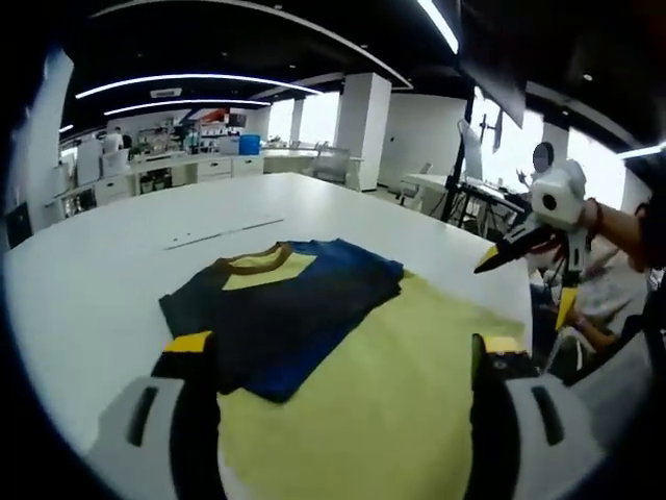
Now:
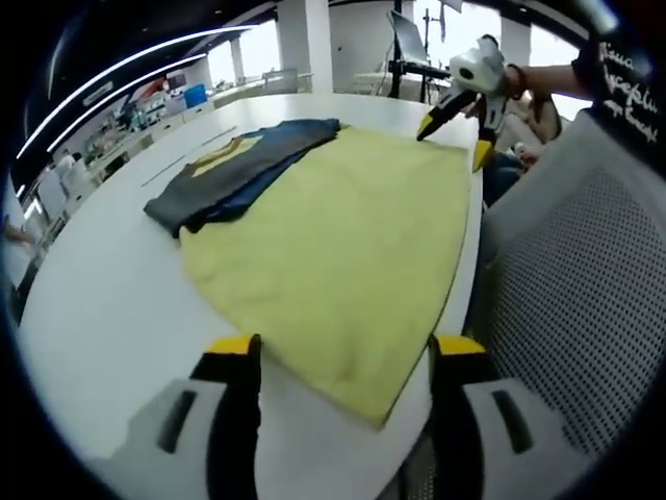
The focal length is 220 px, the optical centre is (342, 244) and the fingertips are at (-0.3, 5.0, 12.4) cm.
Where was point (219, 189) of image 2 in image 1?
[258, 338]
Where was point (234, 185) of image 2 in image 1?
[278, 343]
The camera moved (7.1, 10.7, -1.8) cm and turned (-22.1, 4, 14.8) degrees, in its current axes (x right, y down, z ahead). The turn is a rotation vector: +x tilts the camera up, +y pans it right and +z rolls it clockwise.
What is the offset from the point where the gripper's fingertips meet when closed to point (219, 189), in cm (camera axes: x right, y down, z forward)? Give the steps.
Same point in image 1: (258, 338)
Lens distortion: too large to triangulate
Estimated depth ≈ 23.9 cm
Right of the camera ≈ -15.6 cm
Down from the camera ≈ -7.0 cm
From the fingertips = (right, down, depth) - fingertips = (-15.6, -7.0, 23.9) - (-0.3, 5.0, 12.4) = (-15.3, -12.0, 11.5) cm
Between the fingers? no
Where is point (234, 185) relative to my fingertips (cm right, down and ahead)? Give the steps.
Same point in image 1: (278, 343)
Lens distortion: too large to triangulate
Estimated depth ≈ 24.0 cm
Right of the camera ≈ -13.3 cm
Down from the camera ≈ -7.2 cm
From the fingertips = (right, down, depth) - fingertips = (-13.3, -7.2, 24.0) - (-0.3, 5.0, 12.4) = (-13.0, -12.2, 11.6) cm
Between the fingers? no
